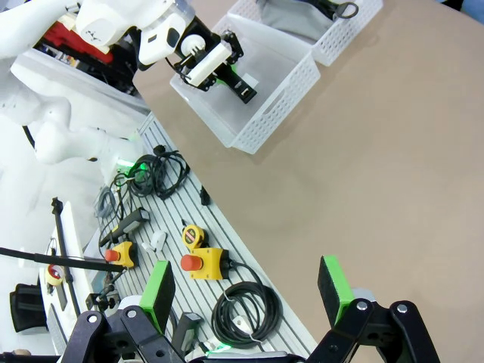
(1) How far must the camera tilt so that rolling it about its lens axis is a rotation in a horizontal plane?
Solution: 39 deg
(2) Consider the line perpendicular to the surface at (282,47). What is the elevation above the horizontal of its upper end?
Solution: 10 deg
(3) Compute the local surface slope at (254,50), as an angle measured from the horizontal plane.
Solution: 1 deg
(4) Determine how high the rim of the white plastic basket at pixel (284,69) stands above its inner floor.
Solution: 2.9 inches
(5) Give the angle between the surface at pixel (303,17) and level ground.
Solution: 85 deg
